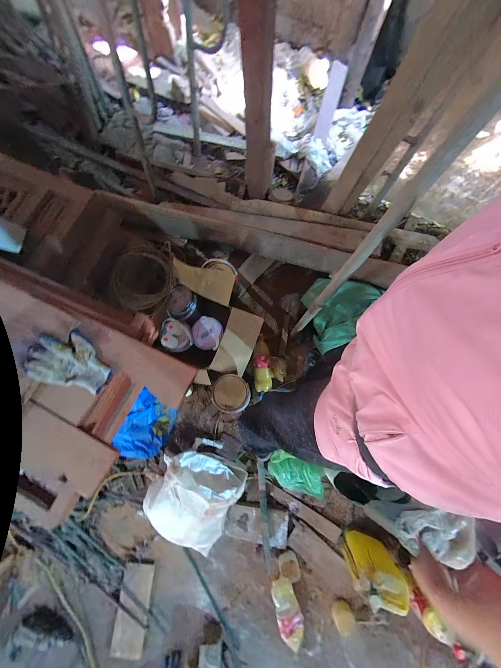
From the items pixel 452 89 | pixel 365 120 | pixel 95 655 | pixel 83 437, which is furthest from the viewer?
pixel 365 120

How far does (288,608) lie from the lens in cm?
103.9

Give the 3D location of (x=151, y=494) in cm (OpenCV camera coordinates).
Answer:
(-45.1, 73.7, 108.6)

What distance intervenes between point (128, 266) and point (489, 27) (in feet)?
5.157

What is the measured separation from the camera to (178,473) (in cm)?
102.3

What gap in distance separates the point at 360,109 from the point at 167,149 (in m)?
1.261

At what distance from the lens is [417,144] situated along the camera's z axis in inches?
38.07

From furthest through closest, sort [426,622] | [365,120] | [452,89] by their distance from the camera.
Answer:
[365,120] > [426,622] > [452,89]

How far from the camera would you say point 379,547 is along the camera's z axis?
1.020 m

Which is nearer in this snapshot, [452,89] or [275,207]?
[452,89]

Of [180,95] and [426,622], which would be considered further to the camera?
[180,95]

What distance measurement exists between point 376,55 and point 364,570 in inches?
100.18

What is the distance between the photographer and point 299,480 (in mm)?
1109

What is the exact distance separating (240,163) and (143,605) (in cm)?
239.6

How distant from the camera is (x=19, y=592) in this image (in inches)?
44.82

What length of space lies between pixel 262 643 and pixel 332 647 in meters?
0.316

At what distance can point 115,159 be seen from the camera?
5.006 ft

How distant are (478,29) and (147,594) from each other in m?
2.530

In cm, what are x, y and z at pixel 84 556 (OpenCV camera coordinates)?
(-80.1, 107.1, 115.7)

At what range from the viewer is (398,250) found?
1.289 meters

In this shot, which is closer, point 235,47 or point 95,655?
point 95,655

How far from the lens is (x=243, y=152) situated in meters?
1.365

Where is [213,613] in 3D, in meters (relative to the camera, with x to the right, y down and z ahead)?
(-0.166, 1.294, 1.102)
